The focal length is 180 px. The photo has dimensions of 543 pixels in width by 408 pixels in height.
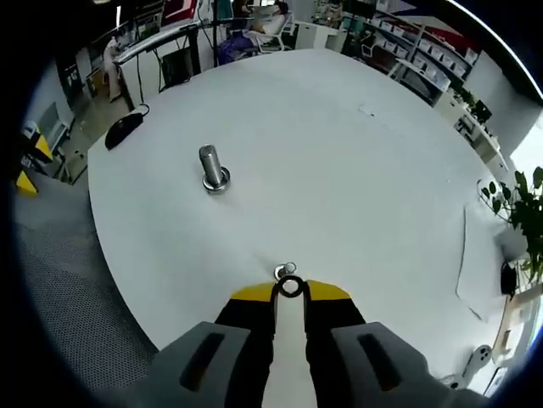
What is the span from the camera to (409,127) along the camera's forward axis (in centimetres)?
38.1

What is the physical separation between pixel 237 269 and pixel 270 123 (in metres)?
0.244

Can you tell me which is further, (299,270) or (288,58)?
(288,58)

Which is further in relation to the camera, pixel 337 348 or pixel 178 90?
pixel 178 90

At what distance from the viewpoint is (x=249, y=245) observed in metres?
0.194

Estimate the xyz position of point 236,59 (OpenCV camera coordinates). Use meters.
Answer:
(-0.550, -1.682, 1.539)

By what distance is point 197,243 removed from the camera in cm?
18.7

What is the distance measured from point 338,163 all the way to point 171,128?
0.310 m

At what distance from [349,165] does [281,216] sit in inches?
5.64

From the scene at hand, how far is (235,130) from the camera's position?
0.279m

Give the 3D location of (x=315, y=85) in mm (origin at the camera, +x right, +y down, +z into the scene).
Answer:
(85, -316, 401)

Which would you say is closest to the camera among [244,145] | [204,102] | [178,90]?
[244,145]

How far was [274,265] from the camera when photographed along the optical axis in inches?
7.33

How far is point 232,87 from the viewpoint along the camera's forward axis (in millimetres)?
357

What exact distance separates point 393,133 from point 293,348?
44.8cm

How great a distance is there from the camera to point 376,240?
8.37 inches

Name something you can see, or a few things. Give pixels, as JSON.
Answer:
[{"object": "washer", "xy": [290, 286]}]

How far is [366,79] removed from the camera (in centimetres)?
51.5
